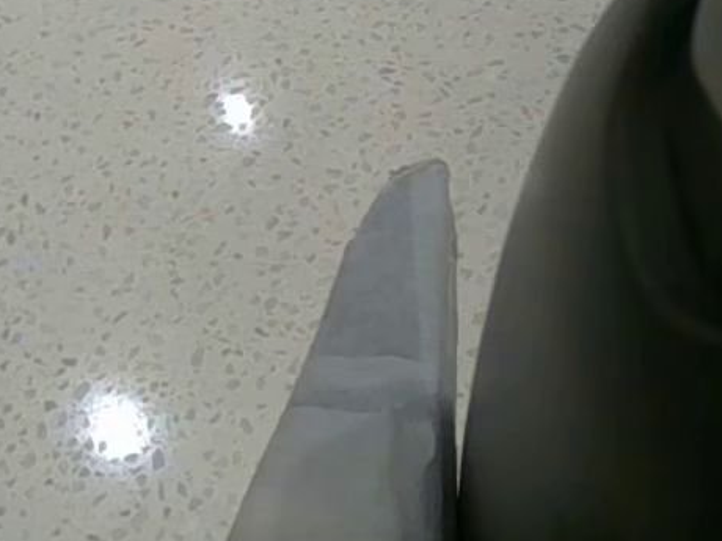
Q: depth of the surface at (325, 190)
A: 31.8 cm.
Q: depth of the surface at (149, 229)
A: 31.9 cm.
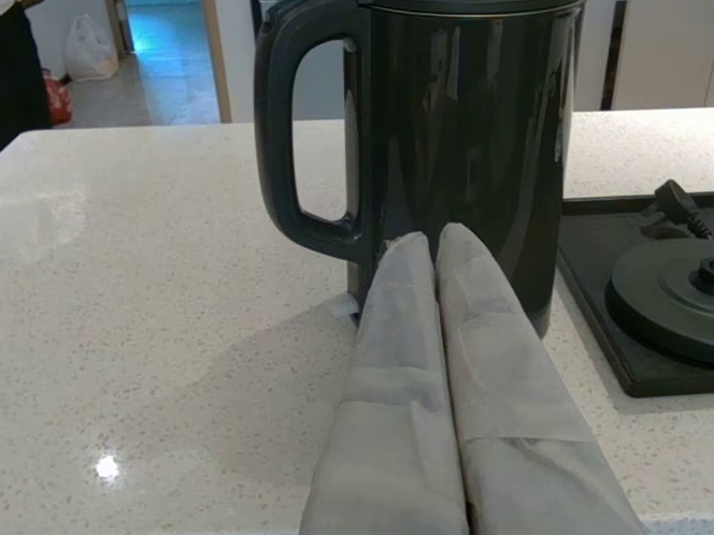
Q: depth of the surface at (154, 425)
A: 42.8 cm.
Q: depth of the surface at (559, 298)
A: 52.7 cm.
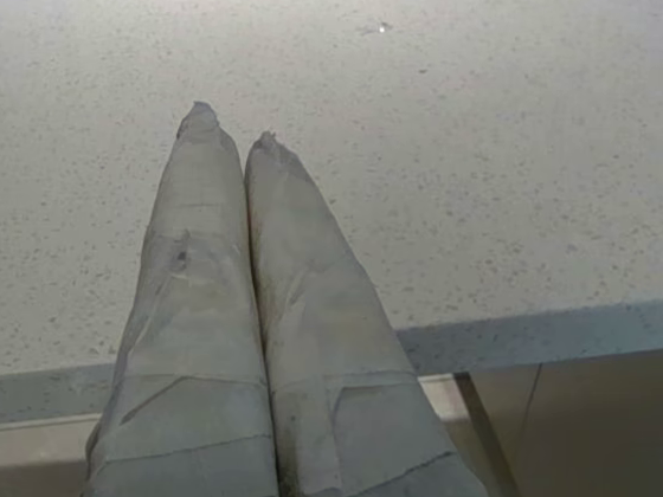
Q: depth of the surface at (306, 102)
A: 52.5 cm.
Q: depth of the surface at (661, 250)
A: 43.7 cm.
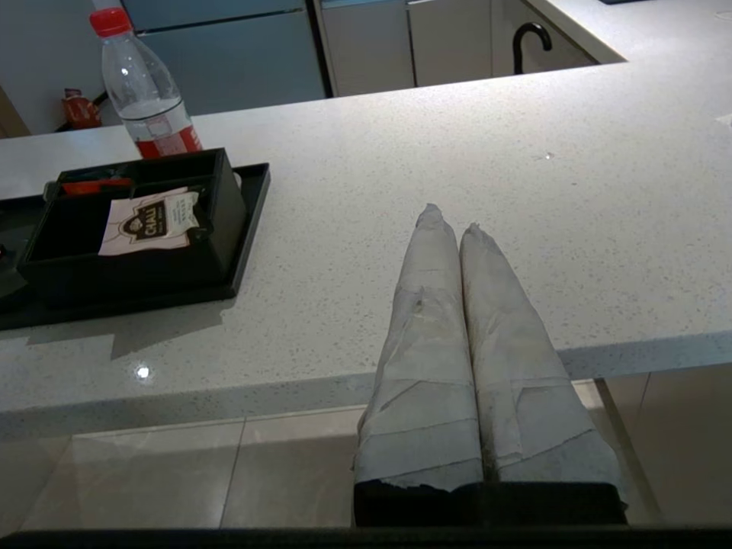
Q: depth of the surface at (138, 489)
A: 133.5 cm.
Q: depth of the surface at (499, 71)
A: 202.7 cm.
